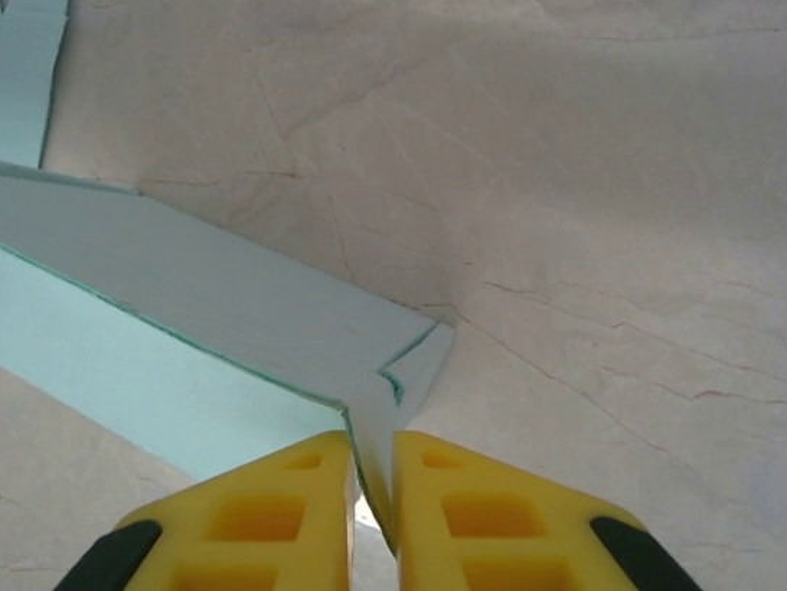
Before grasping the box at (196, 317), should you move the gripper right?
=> no
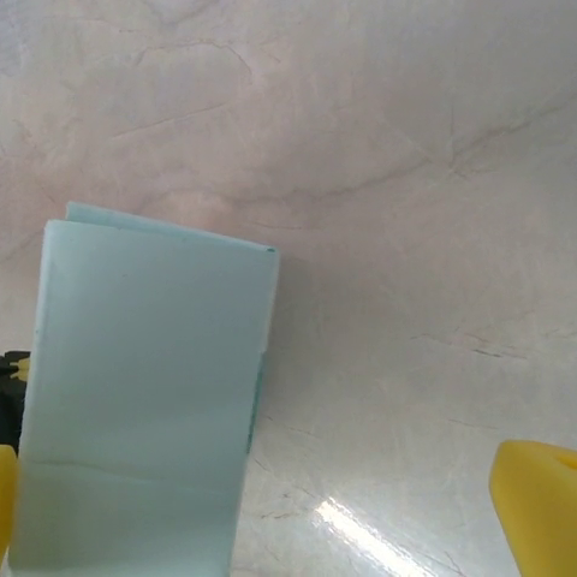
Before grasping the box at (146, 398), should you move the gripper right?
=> no
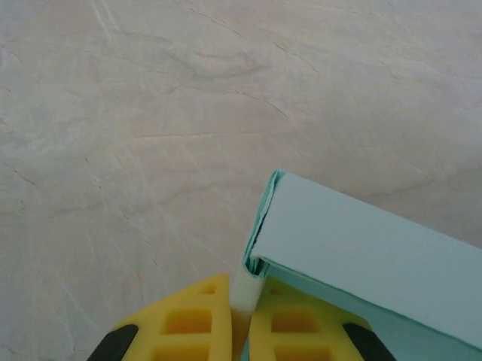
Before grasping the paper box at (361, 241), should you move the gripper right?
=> yes
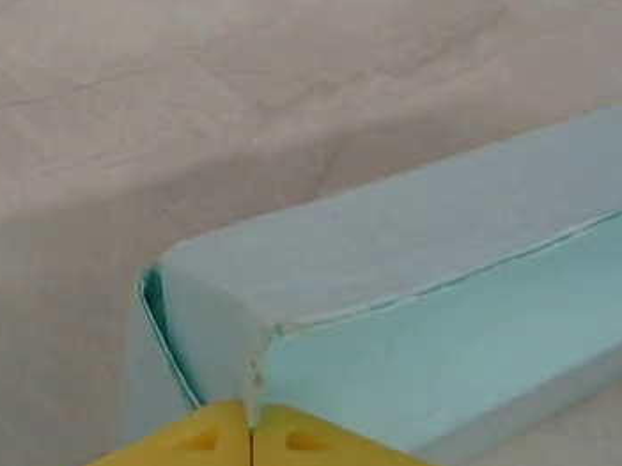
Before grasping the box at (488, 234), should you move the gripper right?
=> yes
